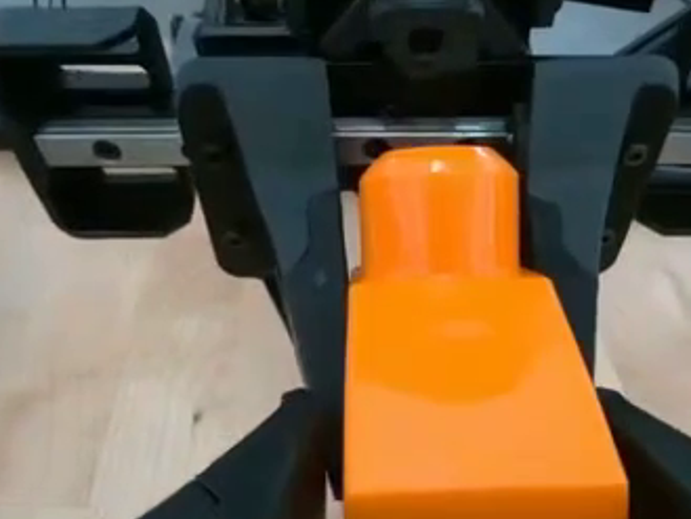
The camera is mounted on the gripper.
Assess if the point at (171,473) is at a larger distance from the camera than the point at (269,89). yep
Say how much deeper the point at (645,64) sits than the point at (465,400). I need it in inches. 1.7 inches
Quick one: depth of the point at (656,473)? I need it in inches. 2.9 inches
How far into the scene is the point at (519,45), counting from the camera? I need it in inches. 5.7 inches
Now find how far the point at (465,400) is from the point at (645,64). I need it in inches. 3.2 inches
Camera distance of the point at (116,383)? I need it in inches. 11.6 inches
